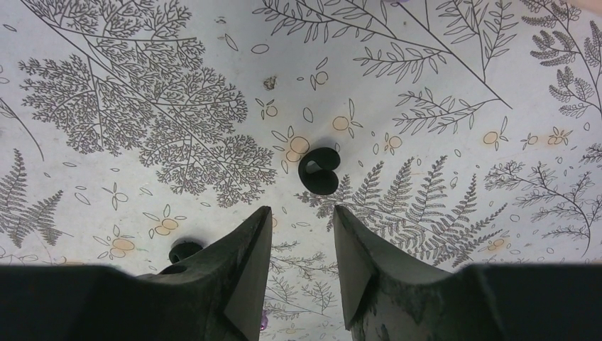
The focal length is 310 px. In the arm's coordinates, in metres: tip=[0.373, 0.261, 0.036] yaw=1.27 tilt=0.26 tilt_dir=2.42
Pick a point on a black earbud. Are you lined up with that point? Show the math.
Black earbud: pixel (320, 161)
Going straight down, the gripper lands at: (297, 177)
Gap right in the picture ~ 0.013 m
Gap up in the picture ~ 0.009 m
Picture right, in the arm's axes = (cos(yaw), sin(yaw)) = (cos(1.27), sin(1.27)) = (0.296, 0.955)
Picture up, in the arm's axes = (-sin(yaw), cos(yaw)) = (-0.955, 0.296)
Move = gap right * picture right + gap up * picture up = 0.013 * (0.296, 0.955) + 0.009 * (-0.955, 0.296) = (-0.005, 0.015) m
Target = tip + move = (0.373, 0.261) + (-0.005, 0.015) = (0.368, 0.276) m
Length of the move = sqrt((-0.005)**2 + 0.015**2) = 0.016 m
Lined up (within 0.02 m)? 0.016 < 0.02, so yes
